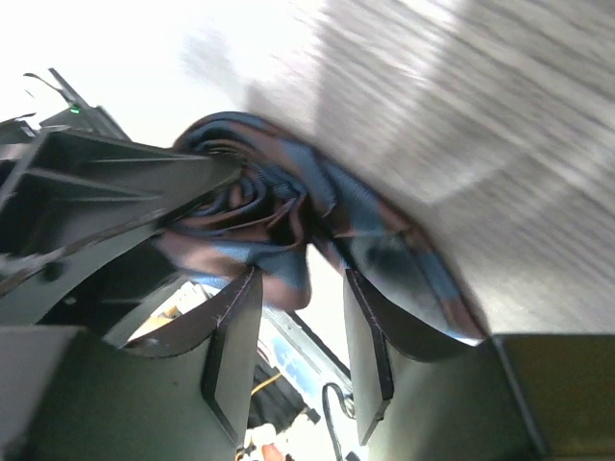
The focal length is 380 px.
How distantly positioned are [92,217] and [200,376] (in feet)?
0.317

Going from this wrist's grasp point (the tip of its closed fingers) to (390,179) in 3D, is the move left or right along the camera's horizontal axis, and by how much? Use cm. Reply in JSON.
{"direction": "right", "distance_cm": 2.8}

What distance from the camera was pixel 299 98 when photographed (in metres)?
0.125

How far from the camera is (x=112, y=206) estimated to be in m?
0.137

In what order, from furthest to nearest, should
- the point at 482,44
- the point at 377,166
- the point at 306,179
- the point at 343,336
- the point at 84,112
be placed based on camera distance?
the point at 84,112
the point at 343,336
the point at 306,179
the point at 377,166
the point at 482,44

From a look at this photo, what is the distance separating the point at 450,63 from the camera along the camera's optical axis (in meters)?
0.077

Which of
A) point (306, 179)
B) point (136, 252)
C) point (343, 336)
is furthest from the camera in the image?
point (343, 336)

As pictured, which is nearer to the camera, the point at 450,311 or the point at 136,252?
the point at 450,311

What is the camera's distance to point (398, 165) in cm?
10.9

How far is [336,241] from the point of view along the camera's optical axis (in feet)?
0.495

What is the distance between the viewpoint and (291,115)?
13.6 cm

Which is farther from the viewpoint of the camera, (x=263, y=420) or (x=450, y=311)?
(x=263, y=420)

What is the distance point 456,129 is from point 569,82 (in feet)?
0.083

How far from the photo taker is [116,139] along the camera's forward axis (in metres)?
0.155

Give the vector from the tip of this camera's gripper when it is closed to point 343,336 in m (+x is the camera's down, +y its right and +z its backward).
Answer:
(0.059, 0.028, -0.122)

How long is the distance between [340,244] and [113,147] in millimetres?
100

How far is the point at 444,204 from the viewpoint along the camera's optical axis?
105 millimetres

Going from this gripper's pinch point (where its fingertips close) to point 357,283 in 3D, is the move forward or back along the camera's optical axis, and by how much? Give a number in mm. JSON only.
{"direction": "back", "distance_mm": 28}

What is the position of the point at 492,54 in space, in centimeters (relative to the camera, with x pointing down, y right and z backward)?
(-3.3, 3.4, -6.9)

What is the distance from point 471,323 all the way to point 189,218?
0.107m

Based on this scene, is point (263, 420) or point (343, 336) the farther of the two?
point (263, 420)

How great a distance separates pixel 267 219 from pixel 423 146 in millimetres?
66

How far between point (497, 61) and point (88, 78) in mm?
432

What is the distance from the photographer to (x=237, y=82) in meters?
0.150

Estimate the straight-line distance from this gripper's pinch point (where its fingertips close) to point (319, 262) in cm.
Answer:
6.3

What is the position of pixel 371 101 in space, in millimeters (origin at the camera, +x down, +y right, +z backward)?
(-35, 17, -101)

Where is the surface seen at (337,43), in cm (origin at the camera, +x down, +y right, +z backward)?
(-4.8, 0.7, -9.7)
